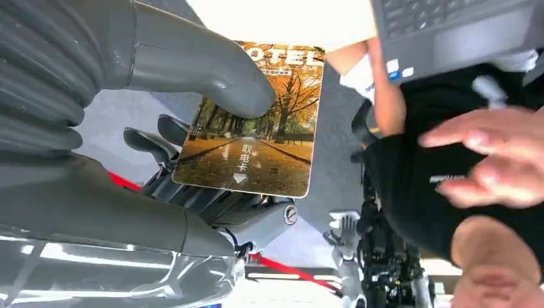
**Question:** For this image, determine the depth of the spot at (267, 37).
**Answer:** Approx. 0.486 m

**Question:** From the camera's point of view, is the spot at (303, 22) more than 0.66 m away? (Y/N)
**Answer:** N

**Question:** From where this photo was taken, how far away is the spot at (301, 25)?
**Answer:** Approx. 0.461 m

